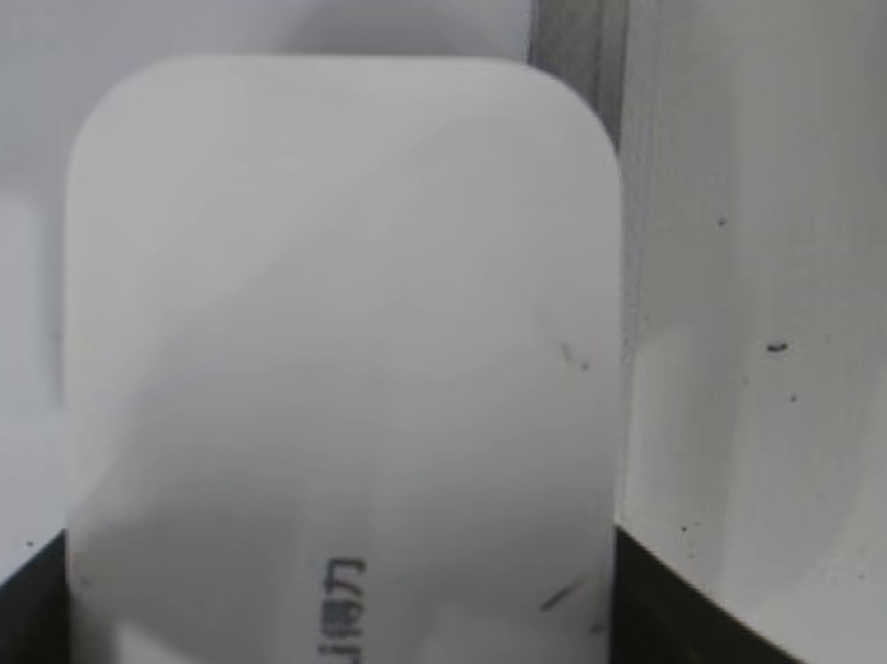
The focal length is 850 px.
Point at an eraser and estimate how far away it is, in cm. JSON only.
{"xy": [340, 348], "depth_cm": 9.4}
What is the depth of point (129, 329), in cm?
9.4
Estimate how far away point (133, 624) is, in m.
0.096
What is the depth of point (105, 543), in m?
0.095
